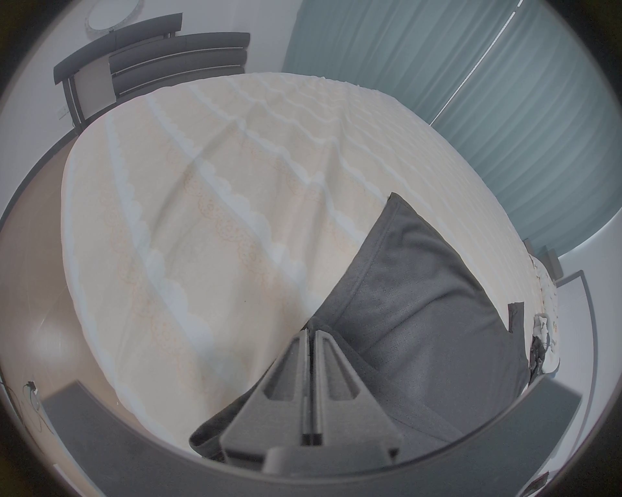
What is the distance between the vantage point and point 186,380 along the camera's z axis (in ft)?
0.218

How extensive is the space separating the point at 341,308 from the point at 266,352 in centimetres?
5.9

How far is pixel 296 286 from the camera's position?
0.116 m

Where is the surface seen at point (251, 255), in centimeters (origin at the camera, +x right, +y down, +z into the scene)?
(-4.2, 0.5, 11.5)

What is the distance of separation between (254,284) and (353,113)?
1.425 feet

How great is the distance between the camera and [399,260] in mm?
156

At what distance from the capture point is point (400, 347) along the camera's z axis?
117mm

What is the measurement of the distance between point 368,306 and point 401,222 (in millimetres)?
111

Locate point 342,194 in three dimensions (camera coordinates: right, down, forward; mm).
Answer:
(35, -60, 177)

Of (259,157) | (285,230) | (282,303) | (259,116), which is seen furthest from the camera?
(259,116)

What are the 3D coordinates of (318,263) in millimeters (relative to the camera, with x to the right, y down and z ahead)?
(6, 12, 132)

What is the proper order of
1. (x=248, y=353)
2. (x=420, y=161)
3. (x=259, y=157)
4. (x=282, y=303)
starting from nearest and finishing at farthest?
(x=248, y=353) → (x=282, y=303) → (x=259, y=157) → (x=420, y=161)

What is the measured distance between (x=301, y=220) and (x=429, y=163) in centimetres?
41.3

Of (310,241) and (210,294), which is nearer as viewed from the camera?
(210,294)

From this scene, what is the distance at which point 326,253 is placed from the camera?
0.455 feet

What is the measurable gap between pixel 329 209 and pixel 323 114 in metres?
0.252

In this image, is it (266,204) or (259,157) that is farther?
(259,157)

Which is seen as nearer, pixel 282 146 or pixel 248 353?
pixel 248 353

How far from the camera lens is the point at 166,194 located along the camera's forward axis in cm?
10.8

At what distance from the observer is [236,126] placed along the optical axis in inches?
7.01

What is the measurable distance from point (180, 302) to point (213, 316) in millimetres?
23

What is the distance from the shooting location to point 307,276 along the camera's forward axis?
12.3cm

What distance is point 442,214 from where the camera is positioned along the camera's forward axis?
243mm
